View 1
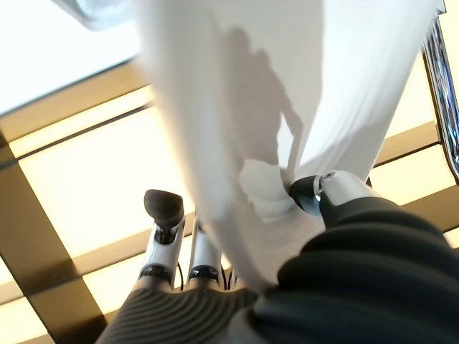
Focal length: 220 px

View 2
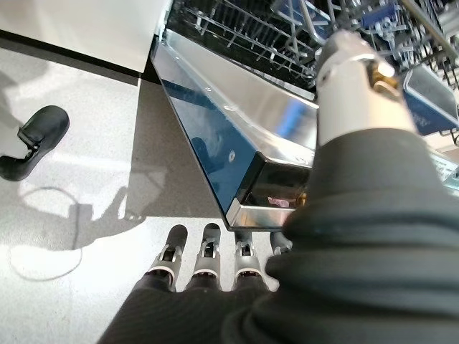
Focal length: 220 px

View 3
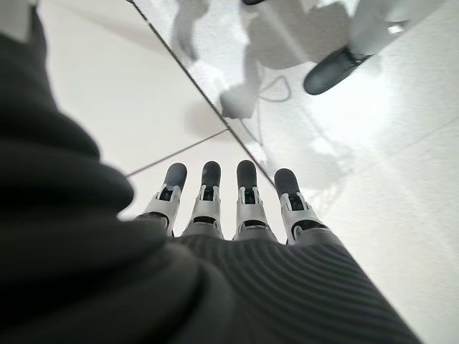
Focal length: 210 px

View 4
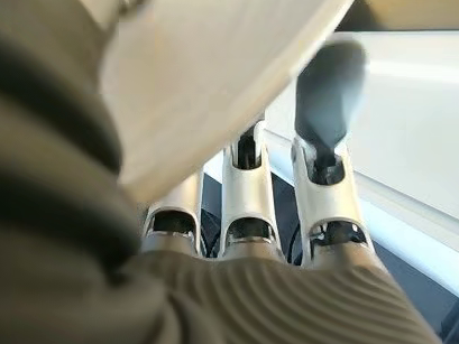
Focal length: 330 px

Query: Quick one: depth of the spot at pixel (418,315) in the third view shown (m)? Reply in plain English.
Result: The depth at the spot at pixel (418,315) in the third view shown is 0.580 meters.
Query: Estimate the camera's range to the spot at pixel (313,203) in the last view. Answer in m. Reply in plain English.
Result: From where the picture was taken, the spot at pixel (313,203) in the last view is about 0.100 meters away.
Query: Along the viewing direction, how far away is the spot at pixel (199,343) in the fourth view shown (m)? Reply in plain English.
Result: The spot at pixel (199,343) in the fourth view shown has a depth from the camera of 0.055 meters.
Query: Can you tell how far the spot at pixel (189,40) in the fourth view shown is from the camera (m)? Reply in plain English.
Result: Looking through the camera, the spot at pixel (189,40) in the fourth view shown is about 0.111 meters away.
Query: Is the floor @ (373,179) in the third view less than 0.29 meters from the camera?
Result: no
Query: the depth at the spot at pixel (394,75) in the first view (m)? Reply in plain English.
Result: The camera is separated from the spot at pixel (394,75) in the first view by 0.128 meters.
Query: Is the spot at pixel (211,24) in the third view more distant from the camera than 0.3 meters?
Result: yes
